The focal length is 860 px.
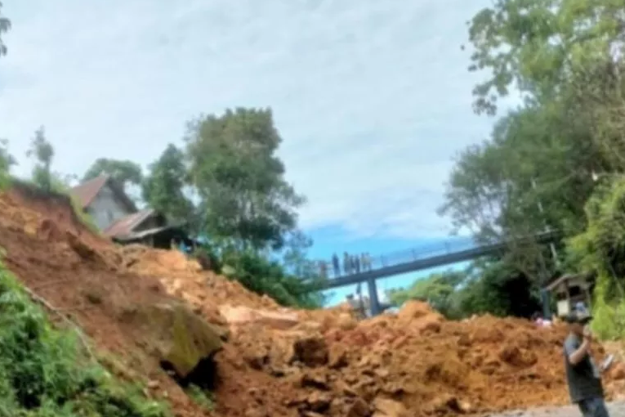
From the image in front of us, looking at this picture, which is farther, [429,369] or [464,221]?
[464,221]

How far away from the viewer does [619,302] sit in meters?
22.5

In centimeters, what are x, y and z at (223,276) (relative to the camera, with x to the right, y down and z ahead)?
(-258, 200, 2530)

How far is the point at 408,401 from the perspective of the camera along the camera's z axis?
562 inches

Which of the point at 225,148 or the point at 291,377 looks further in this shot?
the point at 225,148

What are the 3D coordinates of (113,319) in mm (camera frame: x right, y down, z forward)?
(-2943, 1656, 13060)

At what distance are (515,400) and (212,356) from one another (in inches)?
209

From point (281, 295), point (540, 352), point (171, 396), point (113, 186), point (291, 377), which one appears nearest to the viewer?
point (171, 396)

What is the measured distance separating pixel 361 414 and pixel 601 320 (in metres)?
11.8

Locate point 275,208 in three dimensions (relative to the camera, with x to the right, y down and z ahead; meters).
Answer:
(-1.19, 0.02, 28.53)

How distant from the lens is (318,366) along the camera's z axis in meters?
15.8

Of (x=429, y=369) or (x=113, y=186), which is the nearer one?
(x=429, y=369)

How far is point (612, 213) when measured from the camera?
2203 cm

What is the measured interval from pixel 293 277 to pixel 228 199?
3369 millimetres

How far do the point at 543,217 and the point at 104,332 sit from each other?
22.8 meters

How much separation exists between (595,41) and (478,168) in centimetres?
2211

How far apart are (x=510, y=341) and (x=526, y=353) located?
0.55 meters

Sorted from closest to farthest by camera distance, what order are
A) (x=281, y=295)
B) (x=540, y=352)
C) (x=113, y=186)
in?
(x=540, y=352)
(x=281, y=295)
(x=113, y=186)

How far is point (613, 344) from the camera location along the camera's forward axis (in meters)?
20.2

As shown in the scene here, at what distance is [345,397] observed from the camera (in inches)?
536

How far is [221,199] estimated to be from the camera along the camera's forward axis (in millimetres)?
27982

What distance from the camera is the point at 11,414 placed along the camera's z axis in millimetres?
8216

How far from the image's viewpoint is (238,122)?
98.3ft
